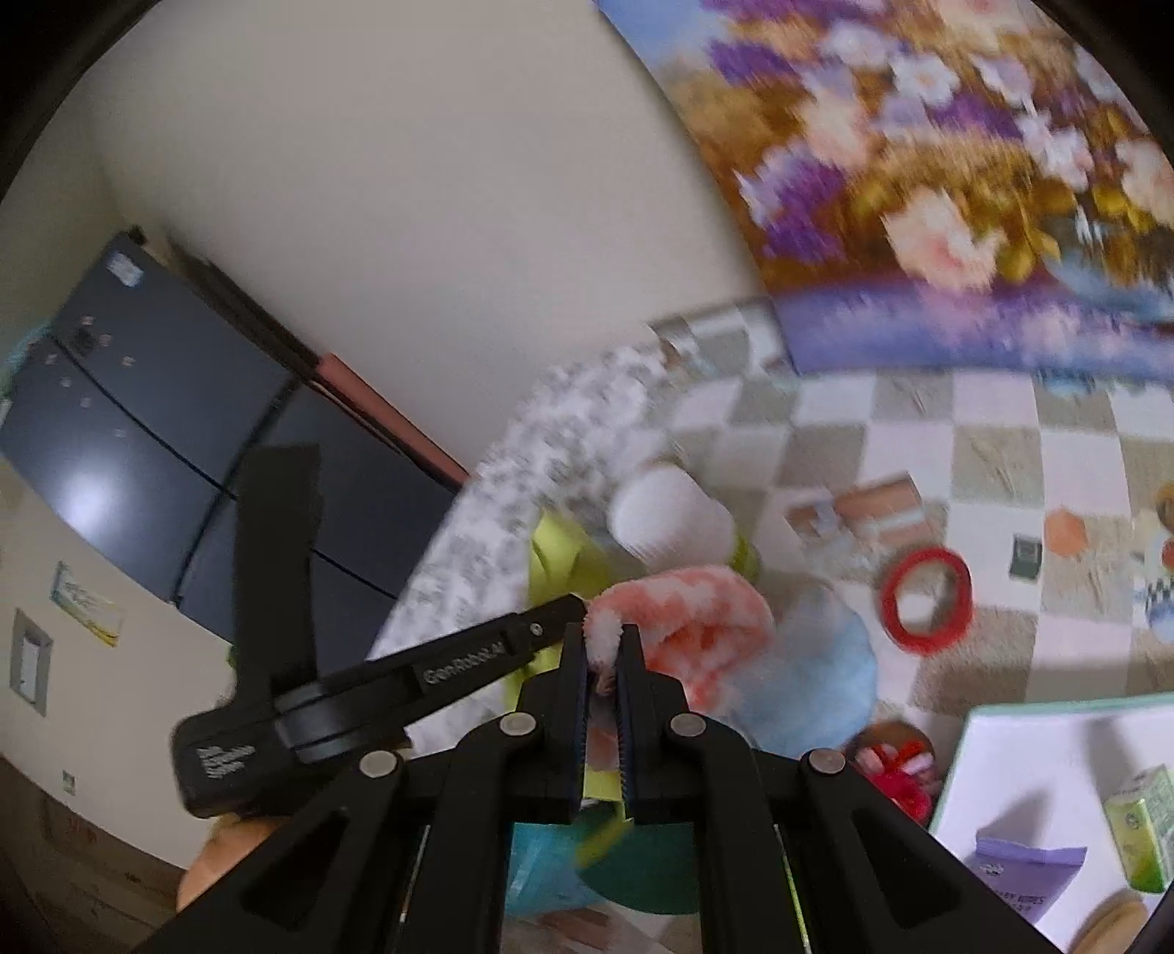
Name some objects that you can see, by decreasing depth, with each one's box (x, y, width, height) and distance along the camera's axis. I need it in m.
white cap bottle: [608, 463, 149, 115]; 0.222 m
red ring: [880, 547, 94, 108]; 0.165 m

